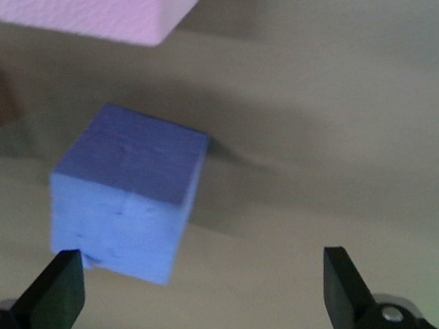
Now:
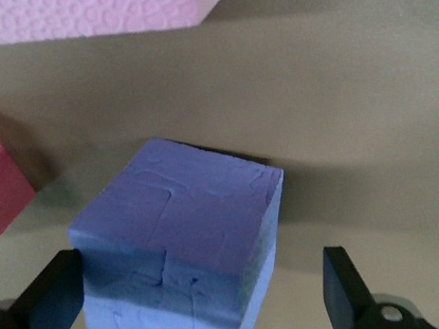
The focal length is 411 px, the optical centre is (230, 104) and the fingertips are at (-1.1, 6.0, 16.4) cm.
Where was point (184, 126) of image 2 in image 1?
[134, 98]
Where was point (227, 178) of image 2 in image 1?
[166, 139]
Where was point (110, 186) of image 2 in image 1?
[80, 139]
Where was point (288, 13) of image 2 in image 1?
[230, 35]
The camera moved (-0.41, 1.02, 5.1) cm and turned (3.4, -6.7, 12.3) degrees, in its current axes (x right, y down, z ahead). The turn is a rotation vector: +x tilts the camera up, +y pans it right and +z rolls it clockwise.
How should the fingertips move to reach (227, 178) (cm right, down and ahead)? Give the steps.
Same point in image 1: (166, 139)
Lens distortion: small
Without the rotation = (166, 139) rotated by (-3.4, 6.7, -12.3) degrees = (225, 171)
Parallax in y = 171 - 178 = -7 px, too small to triangulate
Depth by eye ≈ 16.3 cm
Right of the camera = (x - centre x) · depth / focal length = (227 - 230) · 16.3 / 411 = -0.1 cm
Down from the camera = (y - centre y) · depth / focal length = (178 - 104) · 16.3 / 411 = 2.9 cm
Offset = (right, down, depth) - fingertips = (-0.1, 2.9, 16.3) - (-1.1, 6.0, 16.4) = (1.0, -3.1, -0.1) cm
Between the fingers? no
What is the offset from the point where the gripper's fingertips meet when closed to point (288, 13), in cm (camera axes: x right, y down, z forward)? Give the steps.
Same point in image 1: (230, 35)
Lens distortion: small
Without the rotation = (230, 35) rotated by (-3.4, 6.7, -12.3) degrees = (266, 56)
Parallax in y = 56 - 13 = 43 px
Pixels from centre = 56 - 104 = -48 px
Depth = (focal length · move down - pixels from centre · move ahead) / parallax = (411 · 1.02 - (-48) · 5.1) / 43 = (419.22 - (-244.8)) / 43 = 664.02 / 43 = 15.4 cm
Right of the camera = (x - centre x) · depth / focal length = (288 - 230) · 15.4 / 411 = 2.2 cm
Down from the camera = (y - centre y) · depth / focal length = (13 - 104) · 15.4 / 411 = -3.4 cm
Offset = (right, down, depth) - fingertips = (2.2, -3.4, 15.4) - (-1.1, 6.0, 16.4) = (3.3, -9.4, -1.0) cm
Between the fingers? no
